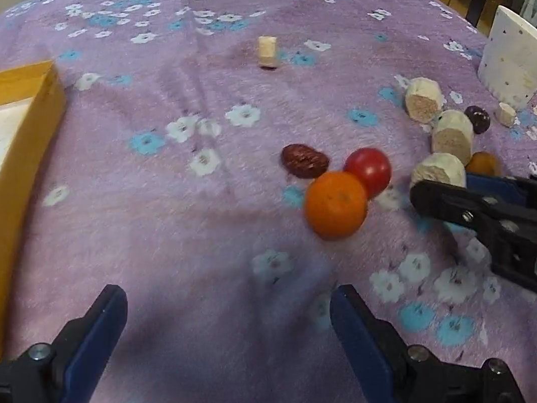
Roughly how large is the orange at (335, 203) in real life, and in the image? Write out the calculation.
True span ~ 3.5 cm
Edge pixels: (335, 171), (335, 239)
Apparent span = 239 - 171 = 68 px
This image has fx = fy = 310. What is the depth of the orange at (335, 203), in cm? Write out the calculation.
Depth = focal length * true span / apparent span = 310 * 3.5 / 68 = 16.0 cm
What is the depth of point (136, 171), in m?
0.190
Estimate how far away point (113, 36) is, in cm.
29.7
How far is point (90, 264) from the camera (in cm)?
15.8
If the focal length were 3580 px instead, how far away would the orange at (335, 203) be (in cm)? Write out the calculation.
Depth = focal length * true span / apparent span = 3580 * 3.5 / 68 = 184.3 cm
